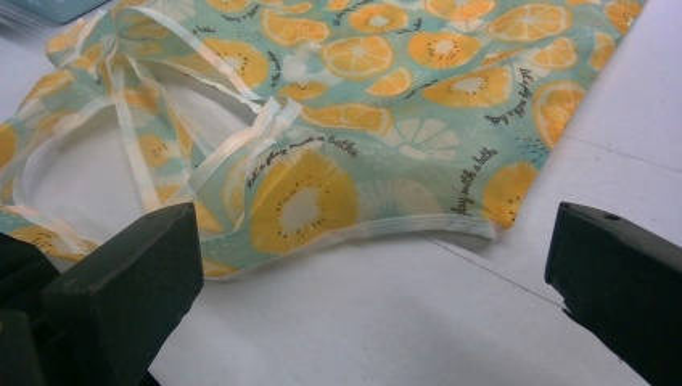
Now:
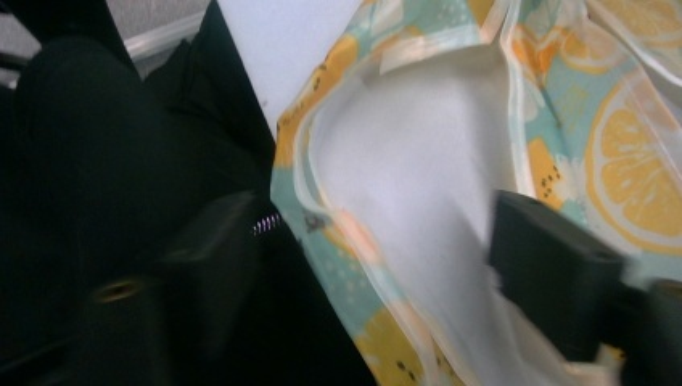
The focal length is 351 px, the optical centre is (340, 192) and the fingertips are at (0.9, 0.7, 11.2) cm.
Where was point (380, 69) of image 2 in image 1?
[56, 138]
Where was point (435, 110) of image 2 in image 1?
[104, 148]
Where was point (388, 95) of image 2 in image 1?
[76, 152]
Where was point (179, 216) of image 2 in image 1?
out of view
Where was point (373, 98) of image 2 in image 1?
[67, 157]
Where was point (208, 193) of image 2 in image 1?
out of view
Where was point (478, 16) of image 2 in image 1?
[105, 91]
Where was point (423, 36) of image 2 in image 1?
[76, 112]
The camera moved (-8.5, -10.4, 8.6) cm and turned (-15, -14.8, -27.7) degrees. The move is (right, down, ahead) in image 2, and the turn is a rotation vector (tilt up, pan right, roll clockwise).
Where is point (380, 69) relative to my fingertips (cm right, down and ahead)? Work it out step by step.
Same point in image 1: (56, 138)
Lens distortion: small
Corrected for the turn = (56, 138) rotated by (15, 14.8, 27.7) degrees = (231, -49)
Disparity in x = 231 − 380 = -149 px
Pixels from centre = 231 − 340 = -109 px
Depth = (focal length × move right − pixels from centre × move ahead) / disparity = (351 × (-8.5) − (-109) × 8.6) / (-149) = (-2983.5 − (-937.4)) / (-149) = -2046.1 / (-149) = 13.7 cm
Right of the camera = (x − centre x) × depth / focal length = (380 − 340) × 13.7 / 351 = 1.6 cm
Down from the camera = (y − centre y) × depth / focal length = (69 − 192) × 13.7 / 351 = -4.8 cm
From the fingertips = (right, down, depth) − fingertips = (1.6, -4.8, 13.7) − (0.9, 0.7, 11.2) = (0.7, -5.5, 2.5) cm
Between the fingers? no
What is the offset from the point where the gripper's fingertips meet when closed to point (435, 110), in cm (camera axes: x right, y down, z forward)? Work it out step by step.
Same point in image 1: (104, 148)
Lens distortion: small
Corrected for the turn = (104, 148) rotated by (15, 14.8, 27.7) degrees = (265, -22)
Disparity in x = 265 − 435 = -170 px
Pixels from centre = 265 − 340 = -75 px
Depth = (focal length × move right − pixels from centre × move ahead) / disparity = (351 × (-8.5) − (-75) × 8.6) / (-170) = (-2983.5 − (-645)) / (-170) = -2338.5 / (-170) = 13.8 cm
Right of the camera = (x − centre x) × depth / focal length = (435 − 340) × 13.8 / 351 = 3.7 cm
Down from the camera = (y − centre y) × depth / focal length = (110 − 192) × 13.8 / 351 = -3.2 cm
From the fingertips = (right, down, depth) − fingertips = (3.7, -3.2, 13.8) − (0.9, 0.7, 11.2) = (2.8, -3.9, 2.6) cm
Between the fingers? no
